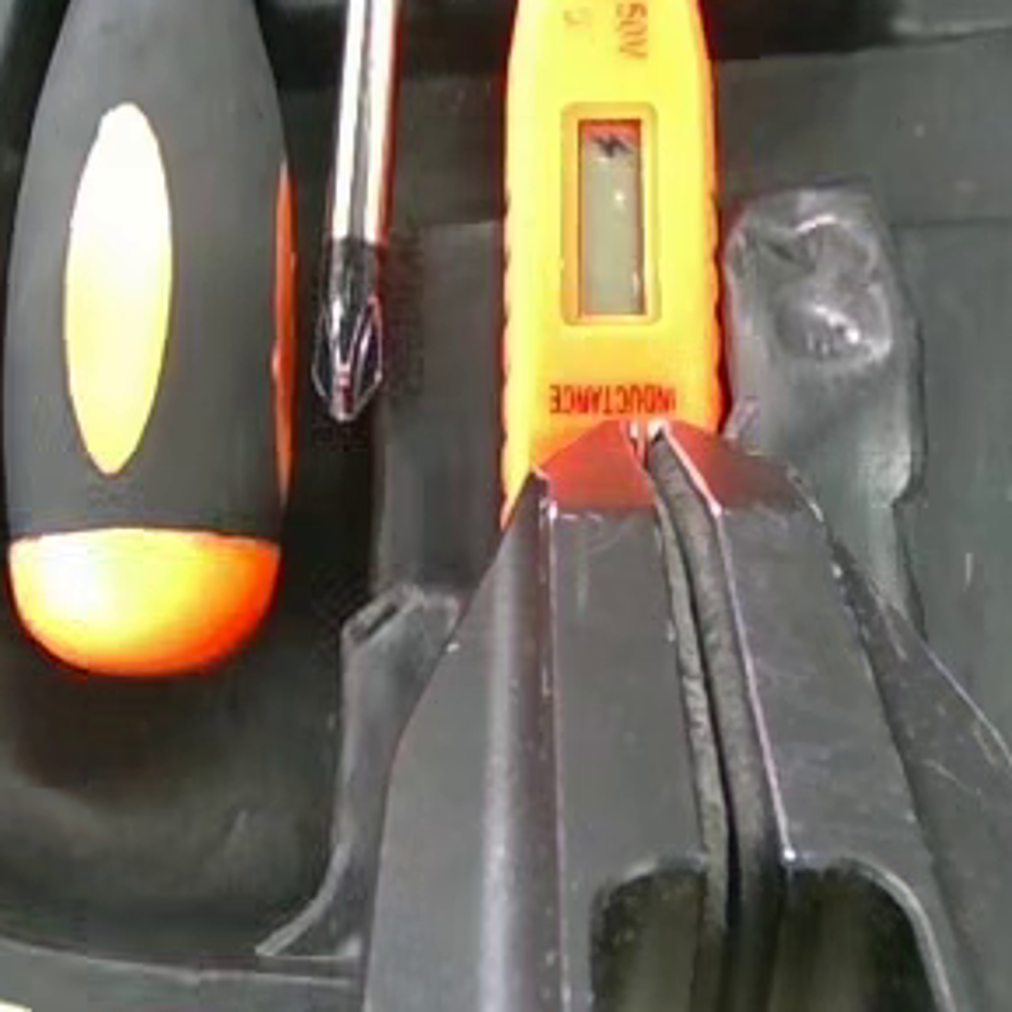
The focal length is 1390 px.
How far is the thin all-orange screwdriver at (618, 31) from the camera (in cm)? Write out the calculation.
True size ≈ 1.5 cm
Opposite edges: (515, 30), (701, 33)
Size in pixels = √((701 - 515)² + (33 - 30)²) = 186 px
Distance from the camera = focal length × true size / size in pixels = 1390 × 1.5 / 186 = 11.2 cm
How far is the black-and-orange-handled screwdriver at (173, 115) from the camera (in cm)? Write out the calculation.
True size ≈ 2.0 cm
Opposite edges: (37, 112), (278, 119)
Size in pixels = √((278 - 37)² + (119 - 112)²) = 241 px
Distance from the camera = focal length × true size / size in pixels = 1390 × 2.0 / 241 = 11.5 cm
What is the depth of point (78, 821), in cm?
11.0
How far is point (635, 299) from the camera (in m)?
0.109
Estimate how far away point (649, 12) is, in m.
0.115
